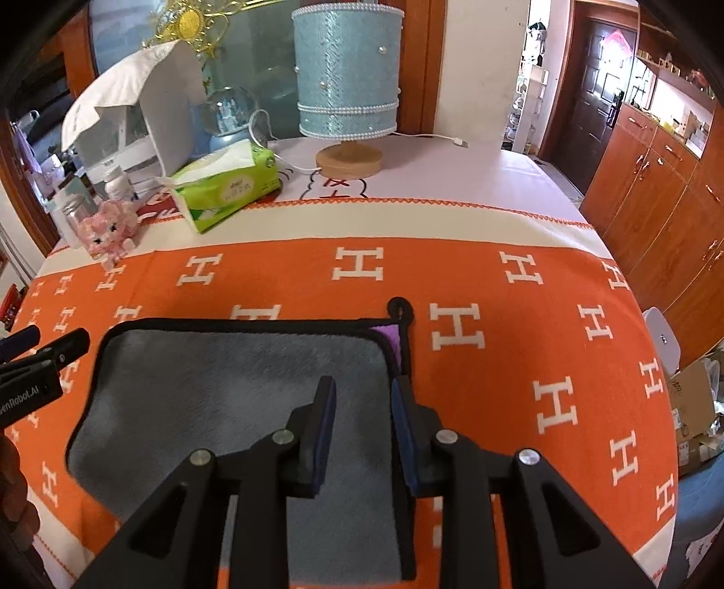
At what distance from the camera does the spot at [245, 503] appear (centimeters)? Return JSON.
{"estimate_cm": 5.0}
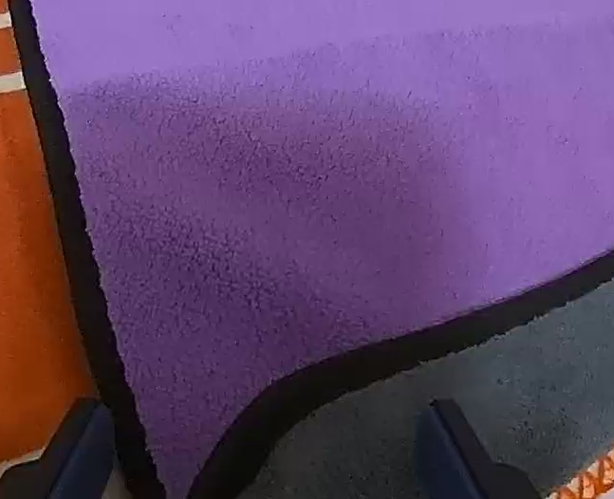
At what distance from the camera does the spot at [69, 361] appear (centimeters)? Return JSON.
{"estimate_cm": 13.1}
